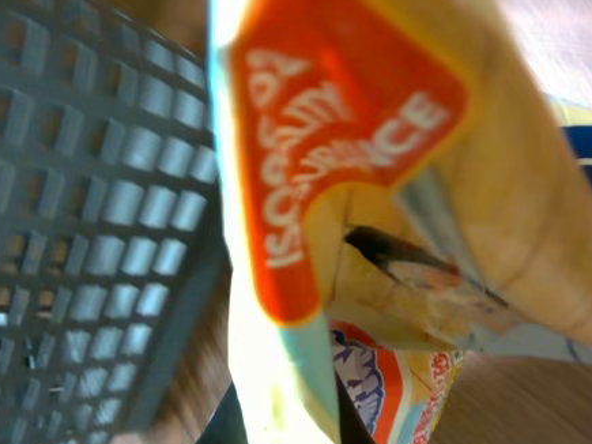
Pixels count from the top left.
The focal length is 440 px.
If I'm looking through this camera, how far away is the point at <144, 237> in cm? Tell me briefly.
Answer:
Maybe 28.1 cm.
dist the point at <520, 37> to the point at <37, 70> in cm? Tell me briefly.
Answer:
Looks like 22.5 cm.
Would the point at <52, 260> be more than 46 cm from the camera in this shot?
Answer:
No.
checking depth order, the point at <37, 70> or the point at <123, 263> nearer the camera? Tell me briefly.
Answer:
Closer: the point at <37, 70>
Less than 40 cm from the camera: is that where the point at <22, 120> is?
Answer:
Yes.
